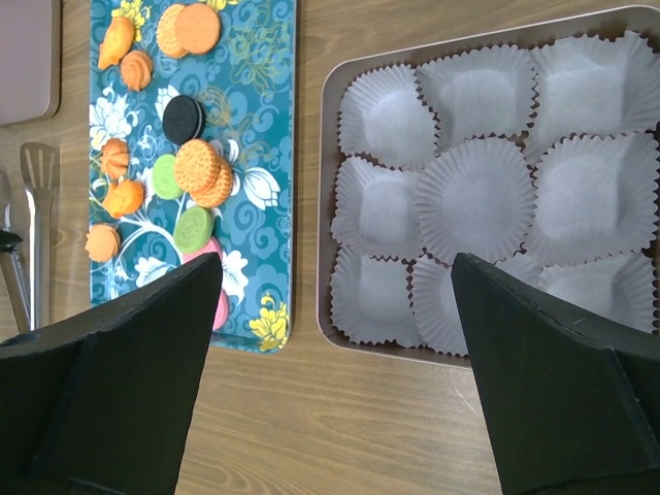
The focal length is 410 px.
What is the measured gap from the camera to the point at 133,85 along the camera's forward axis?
411 millimetres

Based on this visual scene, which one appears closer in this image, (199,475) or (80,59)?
(199,475)

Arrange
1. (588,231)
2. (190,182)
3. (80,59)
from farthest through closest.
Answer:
(80,59) → (190,182) → (588,231)

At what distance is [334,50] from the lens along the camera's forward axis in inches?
12.65

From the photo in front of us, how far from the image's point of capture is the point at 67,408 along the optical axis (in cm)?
7.2

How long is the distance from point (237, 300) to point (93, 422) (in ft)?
0.932

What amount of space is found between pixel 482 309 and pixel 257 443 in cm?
30.2

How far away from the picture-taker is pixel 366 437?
308mm

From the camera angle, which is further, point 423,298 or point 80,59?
point 80,59

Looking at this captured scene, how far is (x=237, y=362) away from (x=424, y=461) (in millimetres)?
178

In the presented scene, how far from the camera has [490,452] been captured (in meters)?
0.268

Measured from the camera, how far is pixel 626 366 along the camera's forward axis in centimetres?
6.3

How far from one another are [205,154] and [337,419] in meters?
0.247

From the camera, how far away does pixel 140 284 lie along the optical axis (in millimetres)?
420

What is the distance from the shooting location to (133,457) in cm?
9.3

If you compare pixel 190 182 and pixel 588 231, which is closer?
pixel 588 231

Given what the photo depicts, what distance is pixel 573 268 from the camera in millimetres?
222

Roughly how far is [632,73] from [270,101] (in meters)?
0.253

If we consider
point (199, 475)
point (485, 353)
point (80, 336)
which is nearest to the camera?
point (80, 336)

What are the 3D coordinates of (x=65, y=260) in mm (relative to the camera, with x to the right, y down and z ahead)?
(-329, 13, 488)

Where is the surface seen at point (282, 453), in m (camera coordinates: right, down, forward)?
(-0.045, 0.174, 0.343)

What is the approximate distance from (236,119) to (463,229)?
0.227 meters

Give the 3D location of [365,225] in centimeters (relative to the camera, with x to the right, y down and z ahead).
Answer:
(2.2, -1.8, 28.6)
